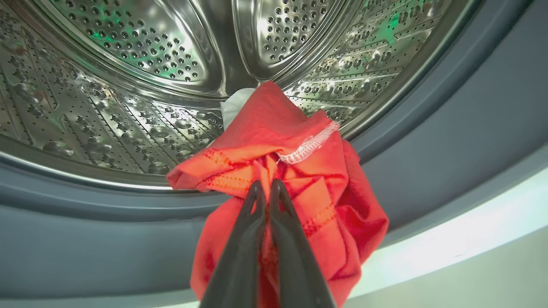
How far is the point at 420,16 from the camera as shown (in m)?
0.241

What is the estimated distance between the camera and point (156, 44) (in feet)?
1.099

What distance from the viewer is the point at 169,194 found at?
0.580ft

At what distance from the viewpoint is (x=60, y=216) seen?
12.5 cm

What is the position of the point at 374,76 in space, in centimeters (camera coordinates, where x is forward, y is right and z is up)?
(28.9, 14.0, 12.1)

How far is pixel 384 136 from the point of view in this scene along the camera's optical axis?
0.490 ft

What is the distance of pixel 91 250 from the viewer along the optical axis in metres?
0.121

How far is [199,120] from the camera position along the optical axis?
38.5 cm

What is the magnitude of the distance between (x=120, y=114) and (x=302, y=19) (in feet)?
1.119

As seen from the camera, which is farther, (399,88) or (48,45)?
(48,45)

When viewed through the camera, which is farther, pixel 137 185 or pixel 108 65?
pixel 108 65

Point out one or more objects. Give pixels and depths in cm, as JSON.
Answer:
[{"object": "steel drum", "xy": [128, 85], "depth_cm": 35.0}]

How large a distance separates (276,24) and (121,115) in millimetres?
295

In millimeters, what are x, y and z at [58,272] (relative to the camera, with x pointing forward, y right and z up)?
(104, -115, -59)

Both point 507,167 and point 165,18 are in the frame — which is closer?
point 507,167

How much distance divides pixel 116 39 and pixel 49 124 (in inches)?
6.80

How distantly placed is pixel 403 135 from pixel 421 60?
0.173ft

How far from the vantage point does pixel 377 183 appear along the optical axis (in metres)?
0.138
